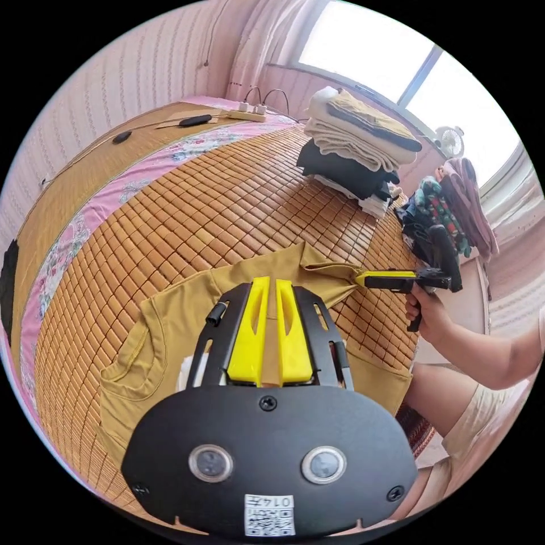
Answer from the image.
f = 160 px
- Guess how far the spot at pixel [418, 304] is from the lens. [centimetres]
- 23.2 centimetres
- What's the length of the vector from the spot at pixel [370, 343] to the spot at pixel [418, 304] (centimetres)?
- 13.1 centimetres
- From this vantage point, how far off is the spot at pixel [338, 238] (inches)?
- 14.7 inches
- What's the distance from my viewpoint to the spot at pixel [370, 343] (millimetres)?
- 296 millimetres
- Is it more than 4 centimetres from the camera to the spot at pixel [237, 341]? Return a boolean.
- true
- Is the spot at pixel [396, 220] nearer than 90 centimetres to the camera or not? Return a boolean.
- true
